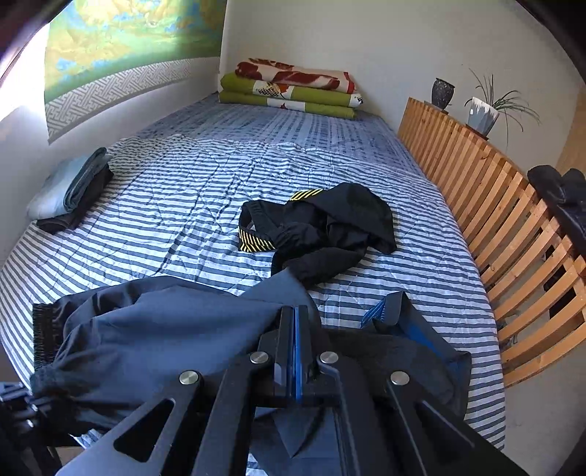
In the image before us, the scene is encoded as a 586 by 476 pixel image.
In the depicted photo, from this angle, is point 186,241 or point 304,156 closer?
point 186,241

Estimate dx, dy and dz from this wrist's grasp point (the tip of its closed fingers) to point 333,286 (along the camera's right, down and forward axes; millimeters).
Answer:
(69, 14, 250)

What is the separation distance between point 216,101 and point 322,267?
1.517 meters

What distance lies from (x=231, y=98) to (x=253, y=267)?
1.329 m

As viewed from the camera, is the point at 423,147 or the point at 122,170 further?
the point at 423,147

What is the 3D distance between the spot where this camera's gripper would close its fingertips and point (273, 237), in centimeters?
24.8

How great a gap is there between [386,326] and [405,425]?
288 mm

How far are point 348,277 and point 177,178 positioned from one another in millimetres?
513

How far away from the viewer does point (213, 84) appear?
4.422ft

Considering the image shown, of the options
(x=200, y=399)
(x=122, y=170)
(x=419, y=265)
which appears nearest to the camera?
(x=200, y=399)

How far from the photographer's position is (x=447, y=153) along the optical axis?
2.098 feet

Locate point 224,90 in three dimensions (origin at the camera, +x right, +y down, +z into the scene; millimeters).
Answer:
(-434, -1076, 1146)

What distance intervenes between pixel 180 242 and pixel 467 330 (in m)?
0.594

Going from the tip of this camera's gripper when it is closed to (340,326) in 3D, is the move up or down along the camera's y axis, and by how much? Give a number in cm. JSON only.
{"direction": "down", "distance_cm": 7.1}

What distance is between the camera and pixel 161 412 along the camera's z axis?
5.1 cm

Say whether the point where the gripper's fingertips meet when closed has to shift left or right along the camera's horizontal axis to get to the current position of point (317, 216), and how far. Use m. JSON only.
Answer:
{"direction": "right", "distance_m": 0.047}

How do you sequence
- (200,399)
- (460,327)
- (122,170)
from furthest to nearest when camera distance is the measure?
(122,170) → (460,327) → (200,399)

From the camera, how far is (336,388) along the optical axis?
0.066 m

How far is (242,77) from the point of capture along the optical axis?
3.463ft

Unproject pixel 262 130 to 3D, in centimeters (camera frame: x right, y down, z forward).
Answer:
(-12.2, -53.3, 85.6)

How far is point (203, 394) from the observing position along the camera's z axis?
63 millimetres

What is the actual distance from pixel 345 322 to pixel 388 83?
1.733 metres

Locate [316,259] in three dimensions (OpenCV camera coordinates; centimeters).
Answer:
(3.9, 0.5, 36.2)

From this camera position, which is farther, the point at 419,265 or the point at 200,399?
the point at 419,265

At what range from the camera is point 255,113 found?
105.0 cm

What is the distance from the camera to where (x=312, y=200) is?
1.382ft

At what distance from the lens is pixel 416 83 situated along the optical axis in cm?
112.4
